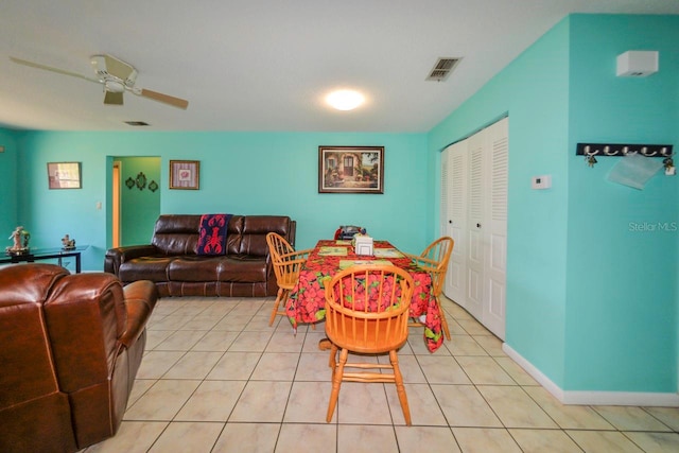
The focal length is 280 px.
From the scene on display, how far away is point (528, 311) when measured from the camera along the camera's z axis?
205cm

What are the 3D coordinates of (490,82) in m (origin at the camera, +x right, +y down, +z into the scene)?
(1.41, -1.35, 2.62)

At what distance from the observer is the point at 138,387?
1794 mm

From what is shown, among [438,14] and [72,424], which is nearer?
[72,424]

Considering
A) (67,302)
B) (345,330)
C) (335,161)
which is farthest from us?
(335,161)

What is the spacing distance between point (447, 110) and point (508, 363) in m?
2.81

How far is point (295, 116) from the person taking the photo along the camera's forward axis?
12.2 feet

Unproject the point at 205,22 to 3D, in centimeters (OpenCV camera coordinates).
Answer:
(-90, -136, 187)

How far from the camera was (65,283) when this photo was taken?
41.5 inches

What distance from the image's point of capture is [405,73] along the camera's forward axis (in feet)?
8.29

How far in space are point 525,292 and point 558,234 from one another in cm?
53

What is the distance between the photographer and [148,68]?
8.18 feet

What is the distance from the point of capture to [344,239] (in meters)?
3.67

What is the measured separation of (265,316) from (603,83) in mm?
3304

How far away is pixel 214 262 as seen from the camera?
353 cm

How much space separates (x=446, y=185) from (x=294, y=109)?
2.22m

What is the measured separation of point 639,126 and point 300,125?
11.6 feet

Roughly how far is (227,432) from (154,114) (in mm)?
3890

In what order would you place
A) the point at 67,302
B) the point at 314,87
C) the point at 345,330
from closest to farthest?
the point at 67,302 → the point at 345,330 → the point at 314,87

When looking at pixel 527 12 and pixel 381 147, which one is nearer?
pixel 527 12

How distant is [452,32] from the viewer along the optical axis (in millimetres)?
1933

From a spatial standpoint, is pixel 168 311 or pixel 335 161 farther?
pixel 335 161

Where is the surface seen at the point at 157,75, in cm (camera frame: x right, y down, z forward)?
(-171, -142, 263)
